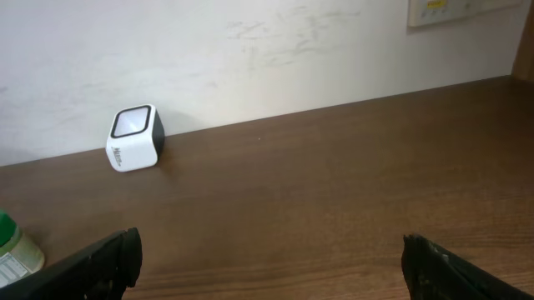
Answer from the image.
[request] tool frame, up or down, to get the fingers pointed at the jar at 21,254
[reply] down
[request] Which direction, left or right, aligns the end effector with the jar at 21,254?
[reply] left
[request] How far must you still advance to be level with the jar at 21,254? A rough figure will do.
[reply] 16 centimeters
